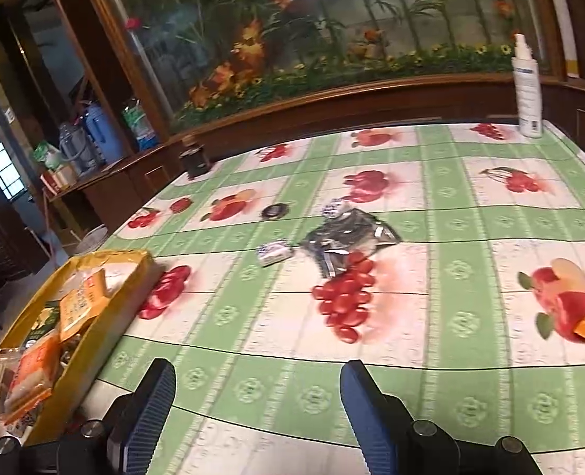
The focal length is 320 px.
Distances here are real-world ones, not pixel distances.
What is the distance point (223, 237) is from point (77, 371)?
0.24 meters

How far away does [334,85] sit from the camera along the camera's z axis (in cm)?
119.6

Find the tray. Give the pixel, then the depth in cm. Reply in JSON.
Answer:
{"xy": [111, 334], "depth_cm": 28.3}

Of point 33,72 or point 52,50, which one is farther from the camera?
point 52,50

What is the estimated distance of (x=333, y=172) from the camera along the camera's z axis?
18.76 inches

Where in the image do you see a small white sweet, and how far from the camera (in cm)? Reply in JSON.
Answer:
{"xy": [274, 251], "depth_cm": 32.3}

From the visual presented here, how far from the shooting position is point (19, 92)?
144.6cm

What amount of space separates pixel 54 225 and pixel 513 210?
8.625 feet

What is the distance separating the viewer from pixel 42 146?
1.57 meters

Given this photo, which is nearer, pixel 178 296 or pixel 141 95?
pixel 178 296

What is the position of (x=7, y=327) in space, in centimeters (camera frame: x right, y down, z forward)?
(-264.0, 74.8, 205.7)

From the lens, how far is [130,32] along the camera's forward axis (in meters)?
1.19

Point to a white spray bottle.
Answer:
[529, 93]

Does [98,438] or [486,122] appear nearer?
[98,438]

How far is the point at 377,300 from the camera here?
9.73 inches

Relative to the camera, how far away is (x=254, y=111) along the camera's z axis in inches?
50.25

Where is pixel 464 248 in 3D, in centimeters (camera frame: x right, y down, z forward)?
(15.8, 0.5, 26.7)

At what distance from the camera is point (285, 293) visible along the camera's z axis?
0.28m

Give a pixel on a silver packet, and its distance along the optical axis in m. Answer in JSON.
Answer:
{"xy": [347, 235], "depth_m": 0.289}

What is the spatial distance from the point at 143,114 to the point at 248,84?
55.6 centimetres

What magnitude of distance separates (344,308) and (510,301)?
0.14 m
